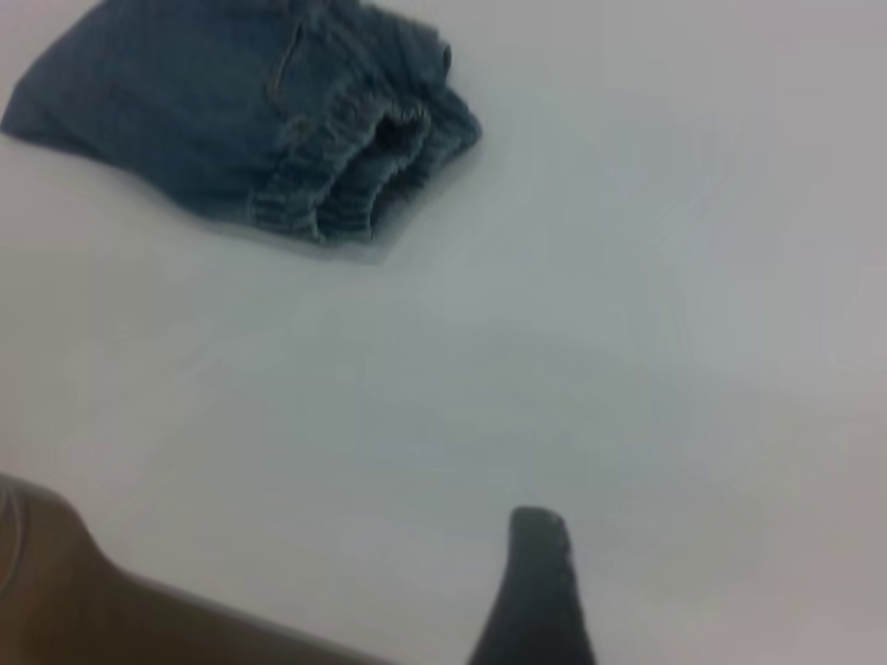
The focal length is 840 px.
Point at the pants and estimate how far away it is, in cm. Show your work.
Location: (234, 111)
Endpoints: (44, 52), (462, 152)
Span in the image = √((462 − 44)² + (152 − 52)²) = 430 px
True span ≈ 28.8 cm
Depth = focal length × true span ÷ span in the image = 840 × 28.8 ÷ 430 = 56.3 cm
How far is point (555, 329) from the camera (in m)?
0.486
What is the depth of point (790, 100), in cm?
59.0
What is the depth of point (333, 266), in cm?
50.9
